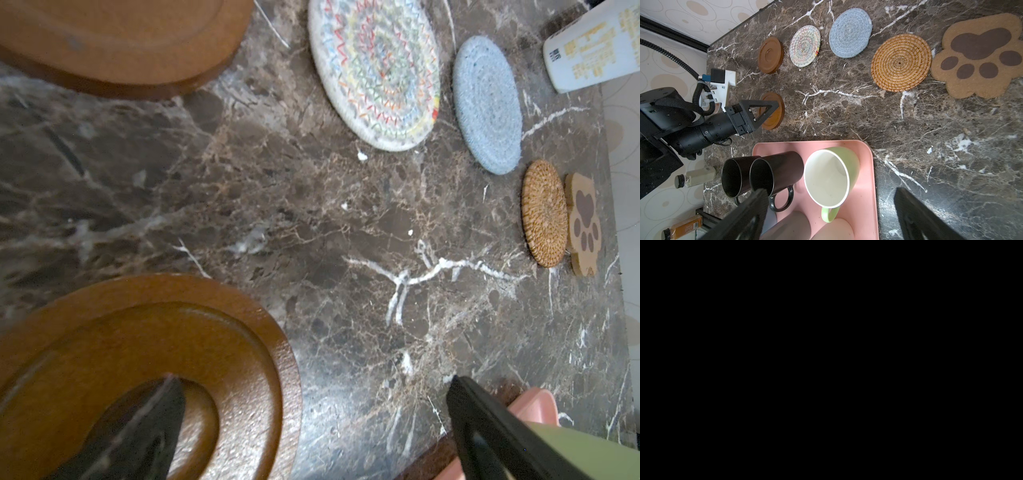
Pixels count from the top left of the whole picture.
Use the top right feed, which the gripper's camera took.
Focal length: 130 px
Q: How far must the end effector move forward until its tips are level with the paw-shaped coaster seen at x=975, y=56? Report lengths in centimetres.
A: 16.8
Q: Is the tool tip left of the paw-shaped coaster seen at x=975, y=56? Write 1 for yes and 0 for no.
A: 1
